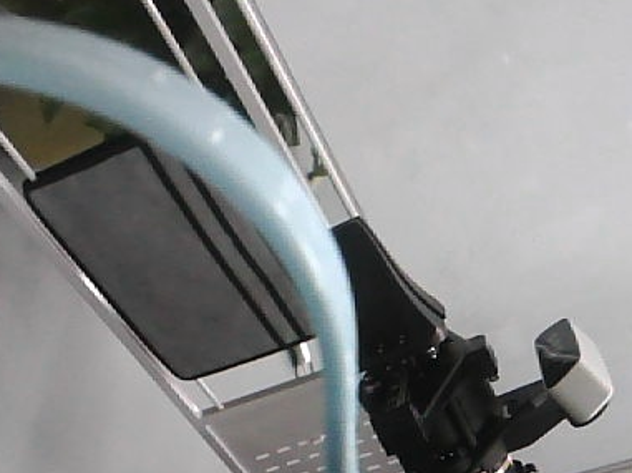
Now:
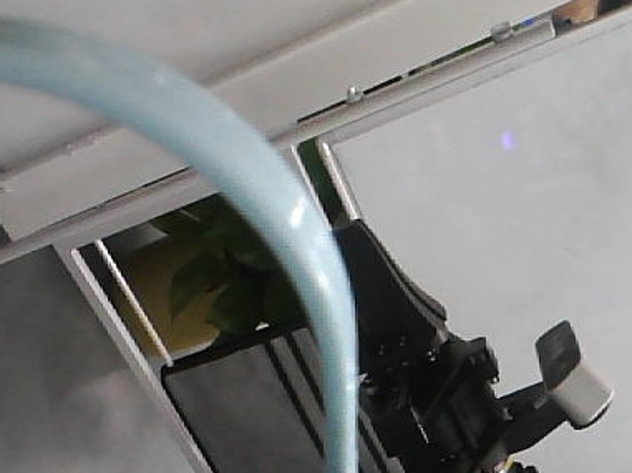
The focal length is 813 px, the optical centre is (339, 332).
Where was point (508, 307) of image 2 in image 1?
[423, 86]
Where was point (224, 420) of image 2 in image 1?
[108, 240]
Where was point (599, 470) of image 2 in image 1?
[526, 264]
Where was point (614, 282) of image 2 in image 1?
[543, 48]
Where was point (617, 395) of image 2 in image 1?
[546, 182]
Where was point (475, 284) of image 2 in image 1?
[383, 59]
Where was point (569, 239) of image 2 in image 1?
out of view
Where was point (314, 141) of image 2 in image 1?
out of view
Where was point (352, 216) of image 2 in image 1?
out of view
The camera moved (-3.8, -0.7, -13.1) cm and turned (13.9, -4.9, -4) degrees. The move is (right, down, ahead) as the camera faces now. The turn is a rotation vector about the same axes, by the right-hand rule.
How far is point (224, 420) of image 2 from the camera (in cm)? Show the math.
Same point in image 1: (108, 240)
Lens distortion: small
Without the rotation = (108, 240) rotated by (-13.9, 4.9, 4) degrees = (182, 425)
Parallax in x = 182 − 224 = -42 px
Pixels from centre = 182 − 339 = -157 px
Depth = (focal length × move right − pixels from centre × move ahead) / parallax = (813 × (-3.8) − (-157) × (-13.1)) / (-42) = (-3089.4 − 2056.7) / (-42) = -5146.1 / (-42) = 122.5 cm
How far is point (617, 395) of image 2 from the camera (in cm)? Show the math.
Same point in image 1: (546, 182)
Lens distortion: small
Without the rotation = (546, 182) rotated by (-13.9, 4.9, 4) degrees = (622, 397)
Parallax in x = 622 − 617 = 5 px, too small to triangulate
Depth ≈ 116.8 cm
